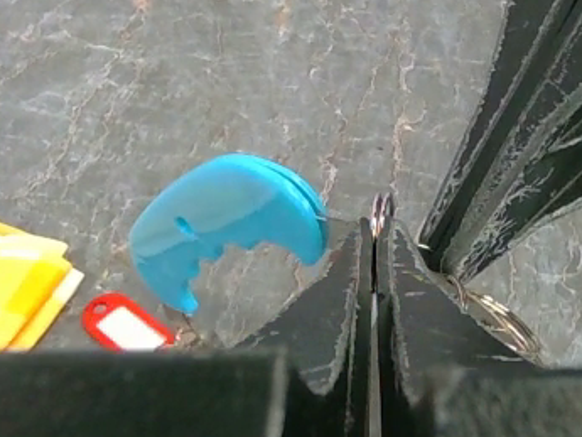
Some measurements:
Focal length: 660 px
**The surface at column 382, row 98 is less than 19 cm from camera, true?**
Nope.

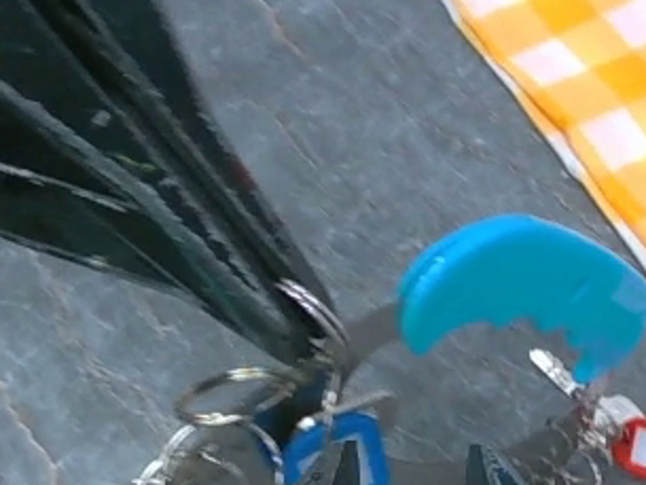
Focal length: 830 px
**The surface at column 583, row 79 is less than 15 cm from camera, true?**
Nope.

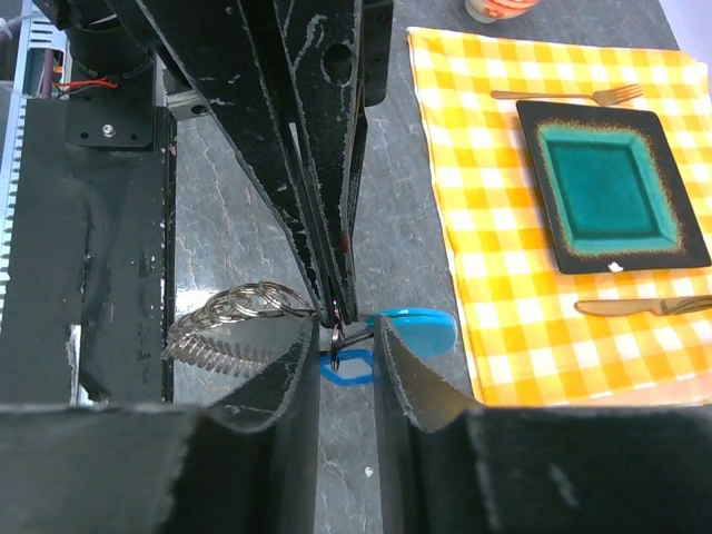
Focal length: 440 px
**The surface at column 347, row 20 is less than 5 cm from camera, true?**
Nope.

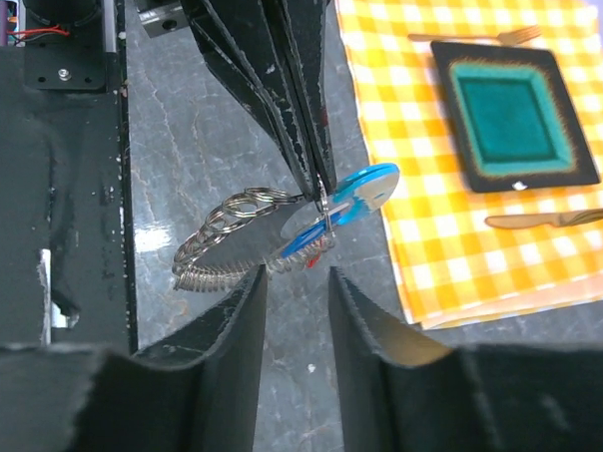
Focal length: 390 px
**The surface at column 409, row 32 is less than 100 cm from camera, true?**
Yep.

